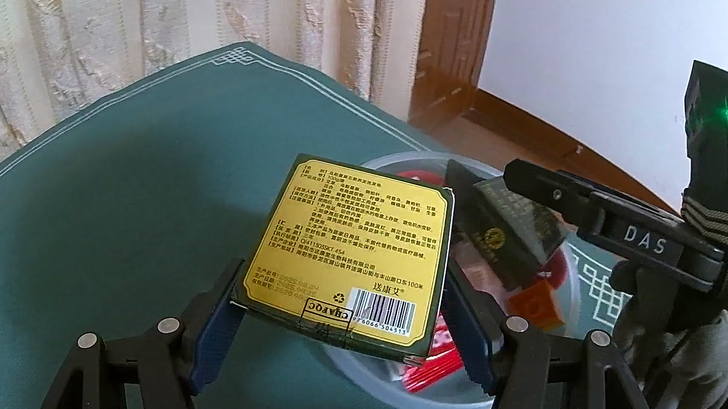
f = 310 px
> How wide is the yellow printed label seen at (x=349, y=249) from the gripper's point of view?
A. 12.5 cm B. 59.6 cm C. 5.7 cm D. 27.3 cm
C.
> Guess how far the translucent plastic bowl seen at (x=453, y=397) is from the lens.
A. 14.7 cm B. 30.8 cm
A.
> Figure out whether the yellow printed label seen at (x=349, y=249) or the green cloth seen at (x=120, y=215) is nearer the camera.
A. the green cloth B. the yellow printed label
B.
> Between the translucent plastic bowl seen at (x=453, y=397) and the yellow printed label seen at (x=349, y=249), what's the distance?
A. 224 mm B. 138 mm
B.
